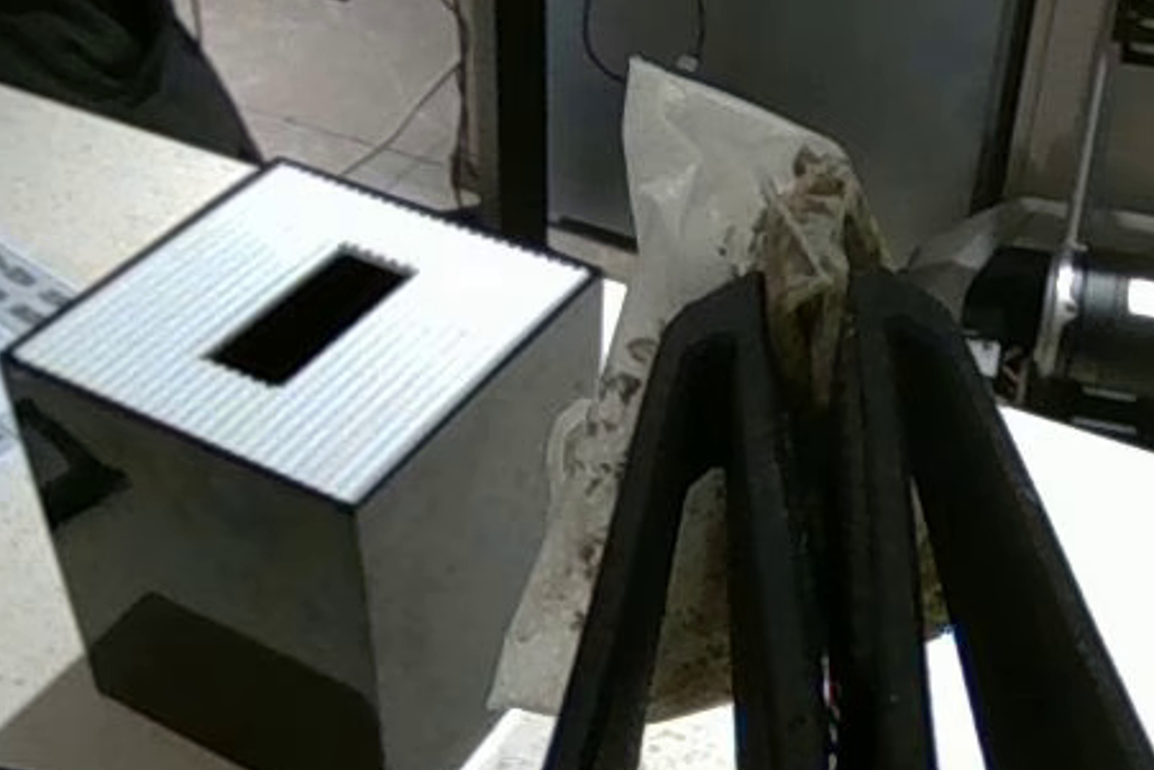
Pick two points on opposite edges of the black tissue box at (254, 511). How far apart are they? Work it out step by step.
True span ≈ 19.8 cm
Endpoints: (180, 736), (363, 187)
Span in the image = sqrt((363 - 180)^2 + (736 - 187)^2) = 579 px
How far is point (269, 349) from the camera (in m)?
0.498
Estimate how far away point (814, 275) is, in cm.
12.9
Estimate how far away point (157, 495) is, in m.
0.486
